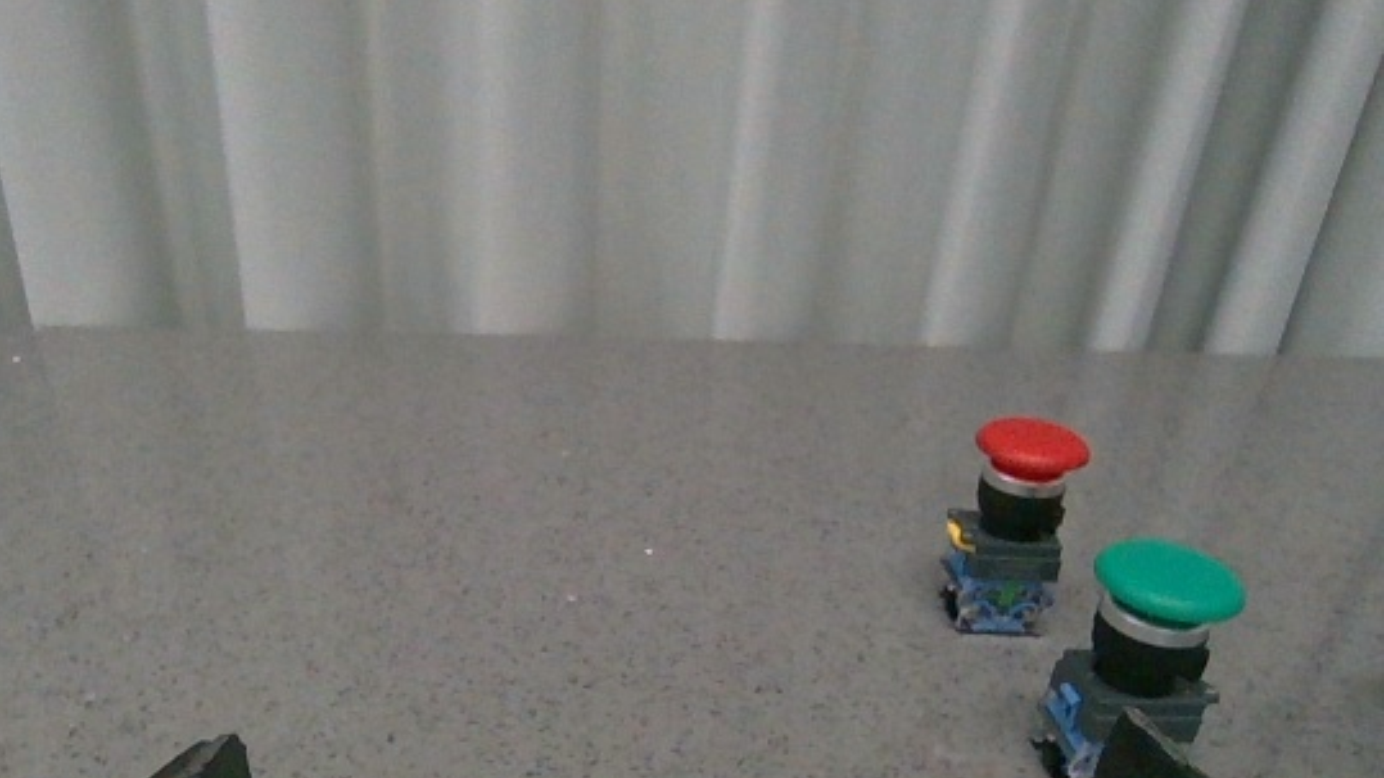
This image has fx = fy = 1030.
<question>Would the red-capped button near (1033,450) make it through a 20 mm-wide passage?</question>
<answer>No.</answer>
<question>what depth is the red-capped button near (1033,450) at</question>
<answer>0.356 m.</answer>
